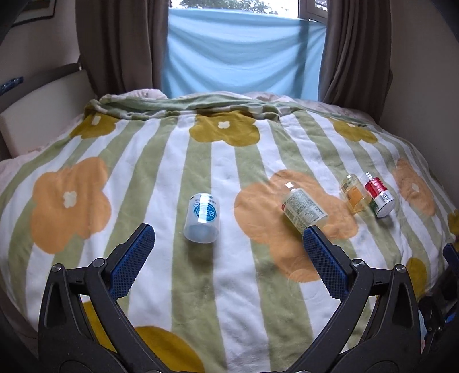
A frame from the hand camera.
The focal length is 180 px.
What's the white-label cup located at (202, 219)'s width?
54mm
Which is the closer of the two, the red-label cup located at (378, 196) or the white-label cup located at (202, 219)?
the white-label cup
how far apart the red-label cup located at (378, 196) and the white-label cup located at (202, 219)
411mm
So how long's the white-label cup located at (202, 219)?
88mm
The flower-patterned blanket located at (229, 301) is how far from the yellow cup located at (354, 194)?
343mm
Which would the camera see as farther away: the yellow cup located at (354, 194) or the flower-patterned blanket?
the yellow cup
